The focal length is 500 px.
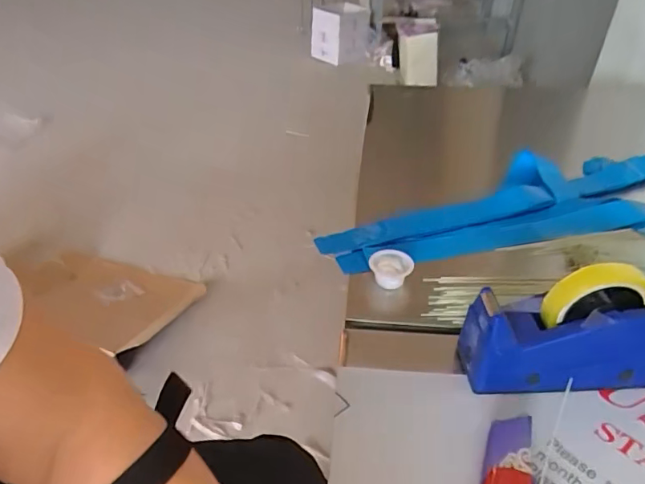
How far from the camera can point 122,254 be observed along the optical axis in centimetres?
152.8

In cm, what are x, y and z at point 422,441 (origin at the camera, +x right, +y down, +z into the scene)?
(11.0, 22.0, 54.0)

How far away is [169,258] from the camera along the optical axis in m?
1.480

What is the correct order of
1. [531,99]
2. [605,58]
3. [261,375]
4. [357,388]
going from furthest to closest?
[605,58], [531,99], [261,375], [357,388]

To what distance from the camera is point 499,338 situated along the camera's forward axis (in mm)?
478

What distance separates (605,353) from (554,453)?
103 mm

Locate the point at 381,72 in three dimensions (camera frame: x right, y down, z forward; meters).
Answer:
(0.291, -0.832, 2.494)

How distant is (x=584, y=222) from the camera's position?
701mm

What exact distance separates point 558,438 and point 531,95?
98.2 cm

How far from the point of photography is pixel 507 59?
220.1 cm

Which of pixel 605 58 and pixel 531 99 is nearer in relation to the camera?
pixel 531 99

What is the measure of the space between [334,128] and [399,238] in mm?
902

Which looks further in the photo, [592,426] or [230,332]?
[230,332]

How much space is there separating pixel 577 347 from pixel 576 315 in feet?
0.098

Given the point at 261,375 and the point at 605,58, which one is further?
the point at 605,58

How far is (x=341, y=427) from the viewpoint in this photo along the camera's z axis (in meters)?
0.561

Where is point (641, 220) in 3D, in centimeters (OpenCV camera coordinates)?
(45.4, -3.0, 71.3)

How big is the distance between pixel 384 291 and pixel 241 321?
2.086 ft

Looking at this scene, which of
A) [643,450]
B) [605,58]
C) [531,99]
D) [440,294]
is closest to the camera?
[643,450]

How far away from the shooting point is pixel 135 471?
0.336 meters

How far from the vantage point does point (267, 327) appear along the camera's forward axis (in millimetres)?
1159

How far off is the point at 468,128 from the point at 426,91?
0.676ft

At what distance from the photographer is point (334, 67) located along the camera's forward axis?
105.39 inches
